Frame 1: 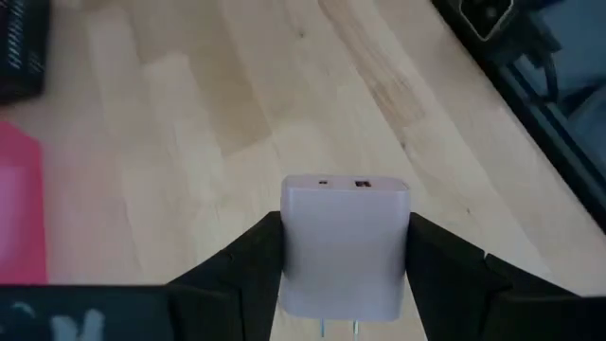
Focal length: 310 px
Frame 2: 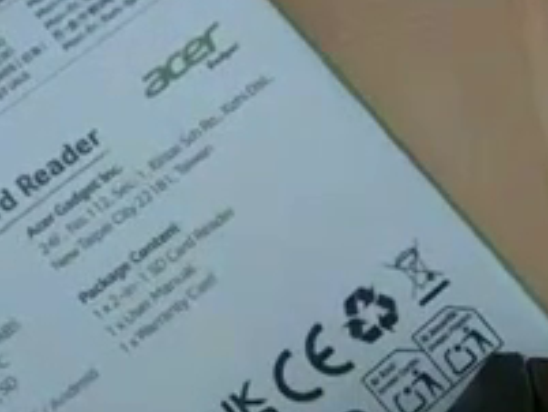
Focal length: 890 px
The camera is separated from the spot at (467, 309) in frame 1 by 65 mm.
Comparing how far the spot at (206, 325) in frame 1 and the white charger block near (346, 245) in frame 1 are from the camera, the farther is the white charger block near (346, 245) in frame 1.
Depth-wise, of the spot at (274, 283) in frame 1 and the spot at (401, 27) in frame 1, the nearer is the spot at (274, 283) in frame 1.
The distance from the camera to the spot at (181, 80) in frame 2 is 113 mm.
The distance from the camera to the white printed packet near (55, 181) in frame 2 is 112 mm.
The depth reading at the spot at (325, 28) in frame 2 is 129 mm.
